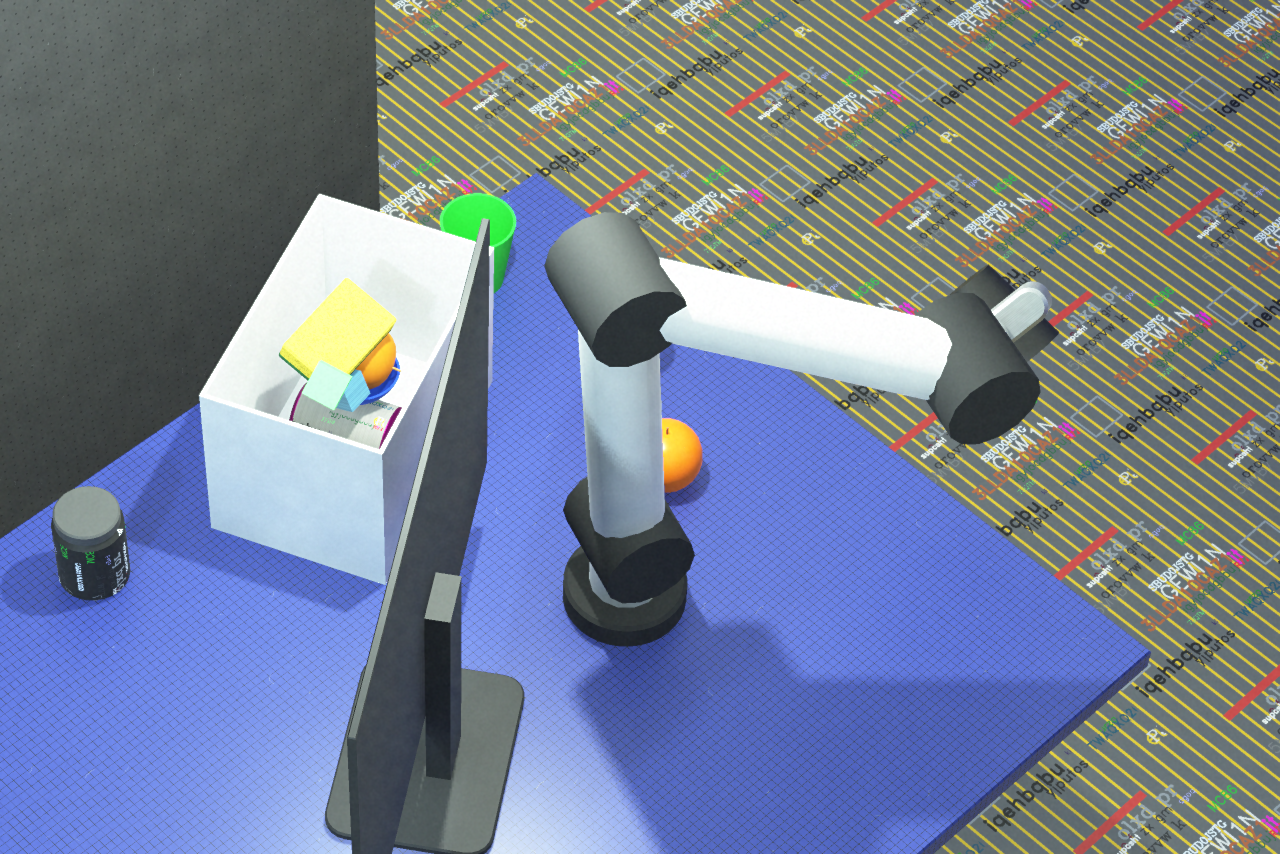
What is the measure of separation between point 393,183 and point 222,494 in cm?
169.1

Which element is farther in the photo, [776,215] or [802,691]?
[776,215]

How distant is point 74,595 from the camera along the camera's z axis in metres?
3.54

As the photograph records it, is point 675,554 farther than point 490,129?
No

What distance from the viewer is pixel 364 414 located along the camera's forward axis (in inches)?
142.73

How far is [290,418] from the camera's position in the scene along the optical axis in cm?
363.9

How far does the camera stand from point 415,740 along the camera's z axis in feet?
10.83

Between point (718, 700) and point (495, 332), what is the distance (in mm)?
545

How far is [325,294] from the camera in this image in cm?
374.4

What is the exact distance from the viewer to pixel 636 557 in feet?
11.27

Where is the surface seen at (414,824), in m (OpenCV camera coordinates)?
(-0.223, 0.394, 3.385)

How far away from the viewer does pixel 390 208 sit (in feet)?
16.94

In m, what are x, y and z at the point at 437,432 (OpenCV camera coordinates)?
(-0.185, 0.005, 3.112)

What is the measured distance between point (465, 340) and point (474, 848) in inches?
20.51

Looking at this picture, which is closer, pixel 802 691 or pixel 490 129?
pixel 802 691

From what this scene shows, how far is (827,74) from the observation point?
17.658ft

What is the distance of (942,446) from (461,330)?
1847mm

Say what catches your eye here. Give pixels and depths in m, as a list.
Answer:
- monitor [414, 679]: 3.220 m
- block [327, 384]: 3.495 m
